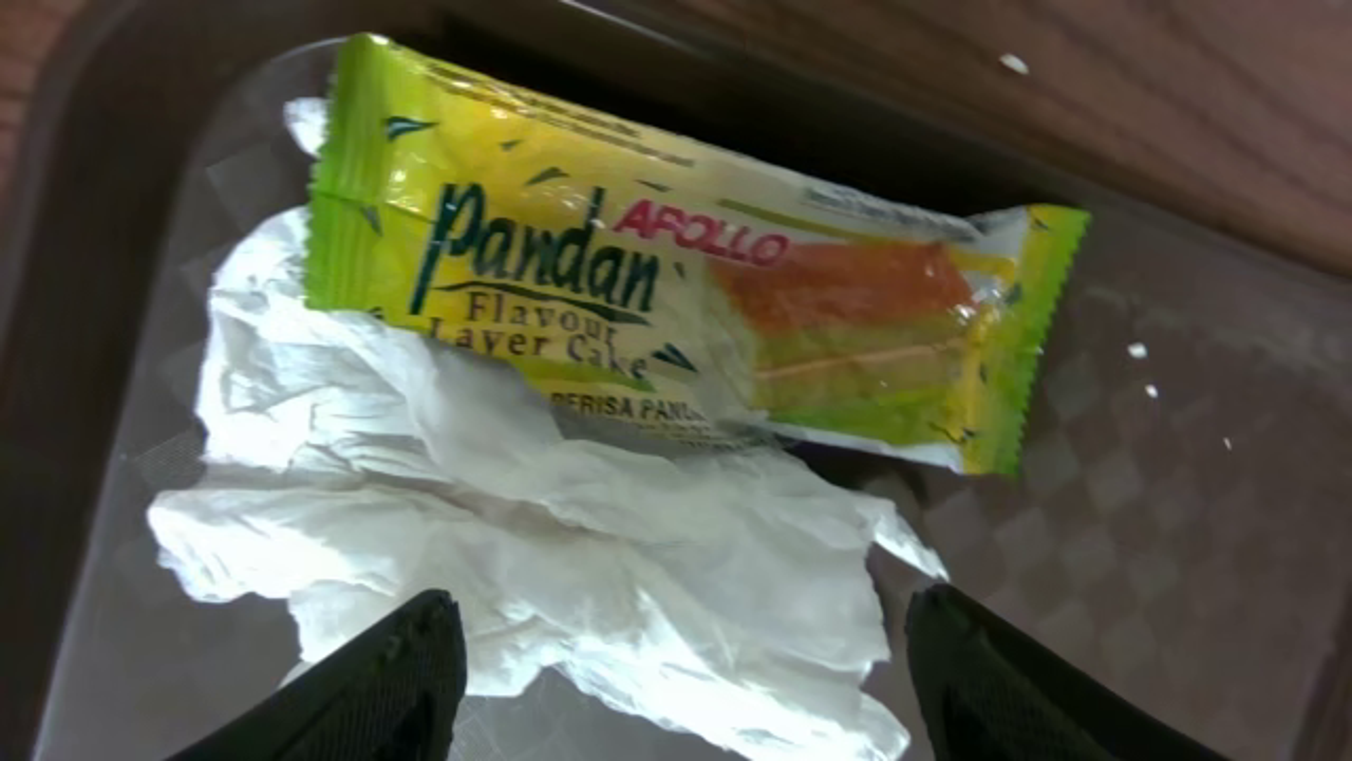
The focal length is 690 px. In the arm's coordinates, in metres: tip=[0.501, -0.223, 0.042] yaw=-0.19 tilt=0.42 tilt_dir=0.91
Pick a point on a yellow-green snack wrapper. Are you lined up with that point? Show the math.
Yellow-green snack wrapper: pixel (721, 299)
Where the gripper would land: (654, 580)
Offset right in the picture ≈ 0.015 m
Offset up in the picture ≈ 0.047 m
Picture right, in the arm's axes = (cos(yaw), sin(yaw)) = (cos(-0.19), sin(-0.19)) = (0.982, -0.189)
Picture up, in the arm's axes = (-sin(yaw), cos(yaw)) = (0.189, 0.982)
Move = offset right × picture right + offset up × picture up = 0.015 × (0.982, -0.189) + 0.047 × (0.189, 0.982) = (0.024, 0.043) m
Target = tip + move = (0.501, -0.223) + (0.024, 0.043) = (0.525, -0.180) m
Length of the move = √(0.024² + 0.043²) = 0.049 m
Lined up (within 0.02 m)? 0.049 ≥ 0.02, so no
